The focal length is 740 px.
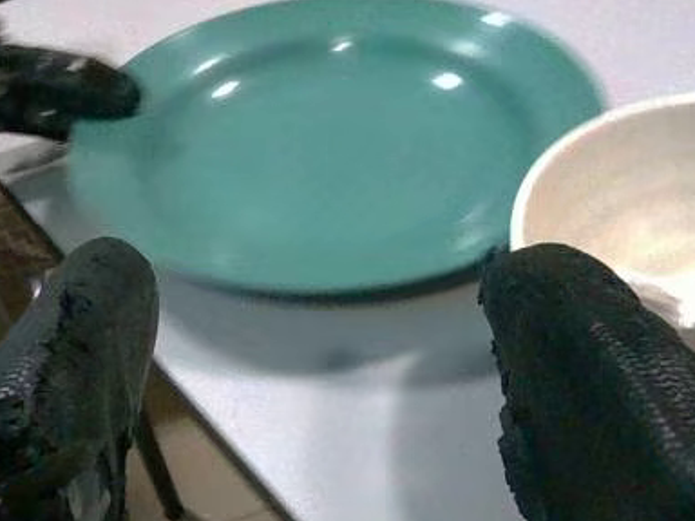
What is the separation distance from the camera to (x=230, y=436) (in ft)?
0.80

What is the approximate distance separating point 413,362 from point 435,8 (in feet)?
0.69

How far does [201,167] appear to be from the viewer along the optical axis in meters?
0.34

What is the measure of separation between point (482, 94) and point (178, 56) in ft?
0.52

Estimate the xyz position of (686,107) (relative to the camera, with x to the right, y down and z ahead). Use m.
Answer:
(0.111, -0.051, 0.250)

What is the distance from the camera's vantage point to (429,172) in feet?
1.06

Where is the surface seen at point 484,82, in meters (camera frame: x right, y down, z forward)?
(0.065, -0.087, 0.357)

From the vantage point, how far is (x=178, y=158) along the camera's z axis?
1.120ft

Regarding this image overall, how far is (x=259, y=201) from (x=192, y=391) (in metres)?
0.10

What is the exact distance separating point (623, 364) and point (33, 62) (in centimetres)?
31.6

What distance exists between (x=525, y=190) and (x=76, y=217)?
213 mm

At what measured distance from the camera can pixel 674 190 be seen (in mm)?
260

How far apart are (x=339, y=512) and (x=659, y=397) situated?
17.3 centimetres

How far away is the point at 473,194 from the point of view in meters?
0.31

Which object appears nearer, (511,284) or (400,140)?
(511,284)

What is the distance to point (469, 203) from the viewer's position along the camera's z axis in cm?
30.3

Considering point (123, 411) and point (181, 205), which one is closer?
point (123, 411)

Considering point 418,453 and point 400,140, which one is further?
point 400,140

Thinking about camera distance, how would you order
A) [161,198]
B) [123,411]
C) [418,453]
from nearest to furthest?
[123,411] → [418,453] → [161,198]

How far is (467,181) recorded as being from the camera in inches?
12.31

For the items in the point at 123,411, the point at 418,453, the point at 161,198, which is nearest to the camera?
the point at 123,411

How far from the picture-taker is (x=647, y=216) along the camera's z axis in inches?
10.19

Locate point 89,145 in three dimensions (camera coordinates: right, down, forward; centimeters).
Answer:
(-11.8, -5.2, 31.9)
